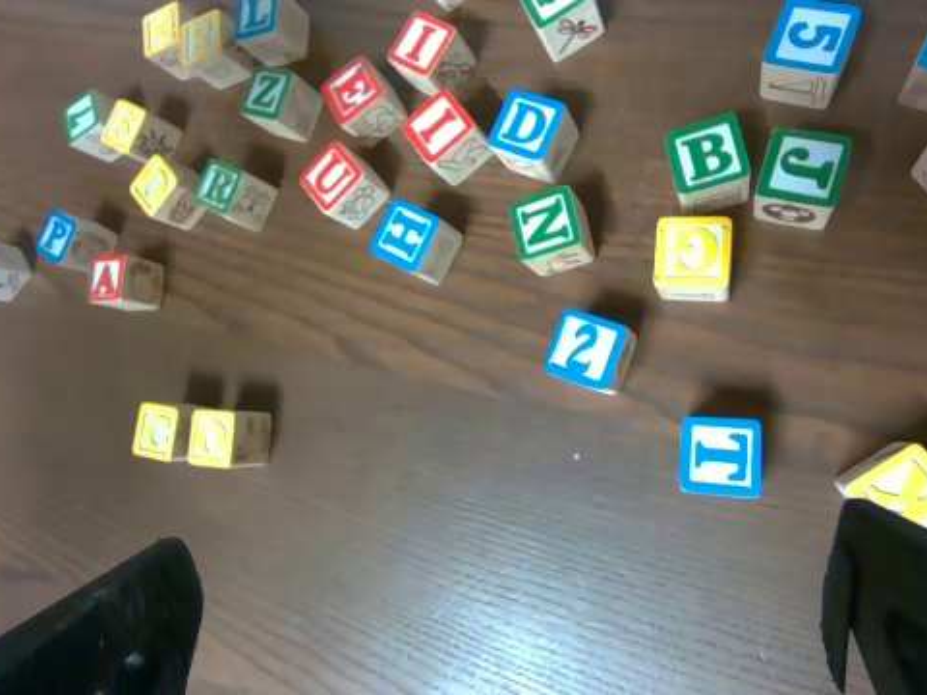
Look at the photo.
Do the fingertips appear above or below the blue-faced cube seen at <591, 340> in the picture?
below

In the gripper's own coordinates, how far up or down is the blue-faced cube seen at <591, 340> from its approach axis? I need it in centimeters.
4 centimeters down

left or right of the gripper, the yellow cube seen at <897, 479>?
right

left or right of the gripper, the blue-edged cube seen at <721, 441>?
right

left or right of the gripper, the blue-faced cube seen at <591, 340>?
right

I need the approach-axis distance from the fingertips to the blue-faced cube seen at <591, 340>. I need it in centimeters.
about 17 centimeters

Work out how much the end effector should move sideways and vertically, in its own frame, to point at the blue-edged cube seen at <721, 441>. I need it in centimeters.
9 centimeters right, 7 centimeters down

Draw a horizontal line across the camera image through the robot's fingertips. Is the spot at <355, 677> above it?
no

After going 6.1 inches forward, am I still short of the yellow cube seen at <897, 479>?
no

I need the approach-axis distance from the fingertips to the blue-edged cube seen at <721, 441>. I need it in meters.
about 0.14 meters

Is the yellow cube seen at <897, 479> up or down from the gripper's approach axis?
down

